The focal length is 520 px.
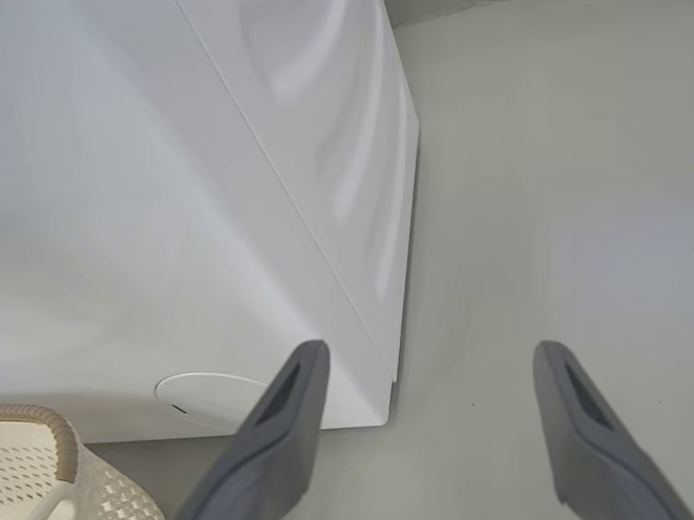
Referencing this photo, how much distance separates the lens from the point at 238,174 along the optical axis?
258 mm

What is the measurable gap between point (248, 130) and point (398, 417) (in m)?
0.264

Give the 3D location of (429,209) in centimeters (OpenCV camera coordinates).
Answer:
(9.6, -5.8, 57.9)

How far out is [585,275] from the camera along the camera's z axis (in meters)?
0.444

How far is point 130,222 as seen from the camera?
0.249 metres

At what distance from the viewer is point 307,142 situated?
335 mm

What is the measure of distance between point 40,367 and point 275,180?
0.225 m

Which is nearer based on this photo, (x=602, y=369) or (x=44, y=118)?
(x=44, y=118)

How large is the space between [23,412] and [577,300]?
45.0 centimetres

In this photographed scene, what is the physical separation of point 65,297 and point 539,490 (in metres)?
0.321

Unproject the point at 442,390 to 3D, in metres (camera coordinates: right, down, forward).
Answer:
(0.081, 0.110, 0.421)

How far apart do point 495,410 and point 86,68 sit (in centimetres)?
34.2

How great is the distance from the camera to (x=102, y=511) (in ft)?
1.201

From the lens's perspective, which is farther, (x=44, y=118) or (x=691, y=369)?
(x=691, y=369)

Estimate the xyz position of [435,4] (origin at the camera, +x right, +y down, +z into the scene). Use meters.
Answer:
(0.145, -0.417, 0.830)

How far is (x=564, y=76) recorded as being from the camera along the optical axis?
670 millimetres

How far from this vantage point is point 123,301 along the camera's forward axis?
300mm

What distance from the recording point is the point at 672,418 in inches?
13.05

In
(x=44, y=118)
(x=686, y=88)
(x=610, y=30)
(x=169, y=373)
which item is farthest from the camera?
(x=610, y=30)

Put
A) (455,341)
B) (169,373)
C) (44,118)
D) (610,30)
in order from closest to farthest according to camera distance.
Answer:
(44,118)
(169,373)
(455,341)
(610,30)

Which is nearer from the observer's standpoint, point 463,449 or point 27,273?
point 27,273

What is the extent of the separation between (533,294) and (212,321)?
11.31 inches

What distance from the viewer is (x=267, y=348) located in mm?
323
